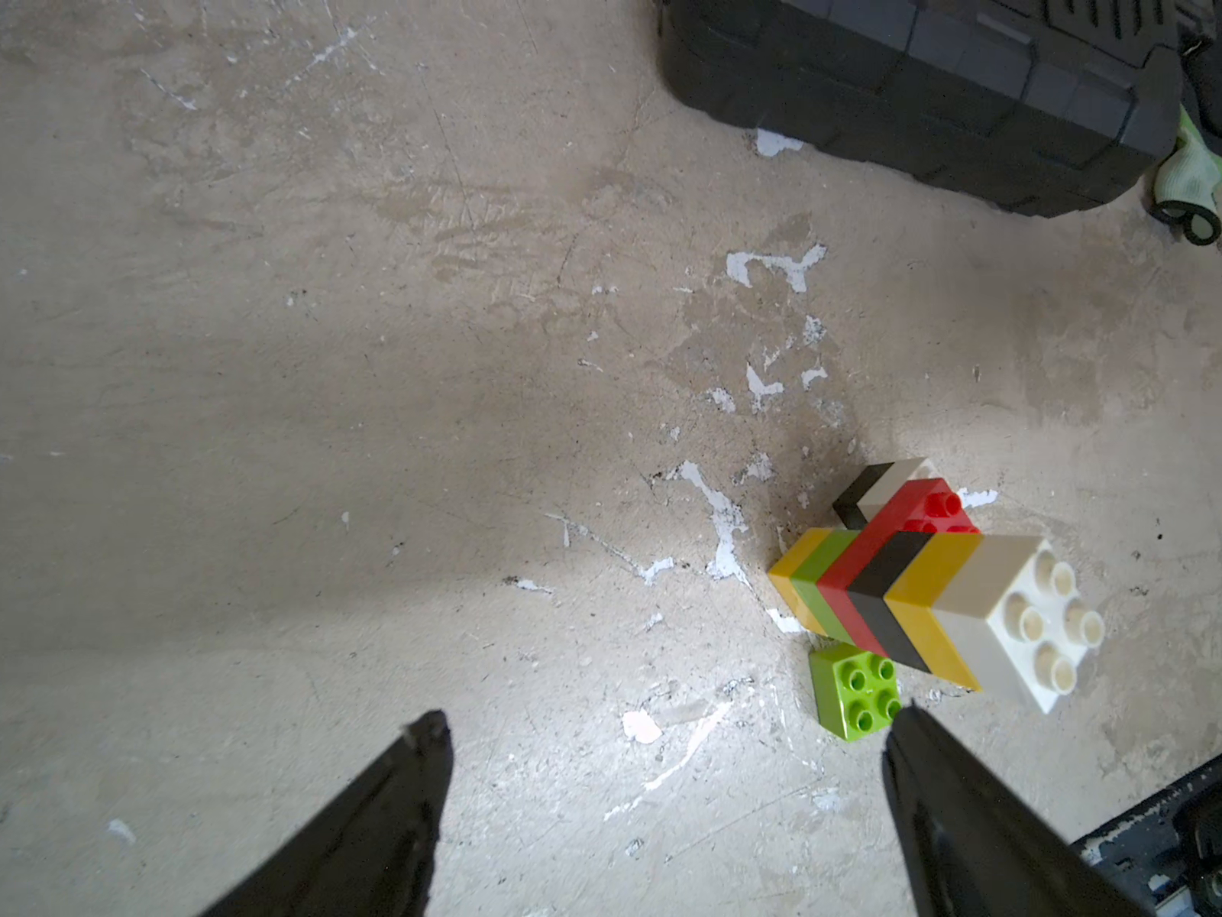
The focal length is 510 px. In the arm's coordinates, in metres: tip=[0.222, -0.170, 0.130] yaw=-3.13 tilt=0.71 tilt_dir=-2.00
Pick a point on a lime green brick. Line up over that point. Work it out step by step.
Lime green brick: at (857, 695)
Spot straight below the gripper: (578, 631)
Offset right in the image ~ 0.120 m
Offset up in the image ~ -0.029 m
Image right, in the arm's axes = (cos(yaw), sin(yaw)) = (cos(-3.13), sin(-3.13)) = (-1.000, -0.012)
Image up, in the arm's axes = (-sin(yaw), cos(yaw)) = (0.012, -1.000)
Move = offset right * image right + offset up * image up = 0.120 * (-1.000, -0.012) + (-0.029) * (0.012, -1.000) = (-0.120, 0.028) m
Target = tip + move = (0.222, -0.170) + (-0.120, 0.028) = (0.102, -0.142) m
Distance to move = sqrt((-0.120)**2 + 0.028**2) = 0.123 m
Already lined up (within 0.02 m)? 0.123 >= 0.02, so no
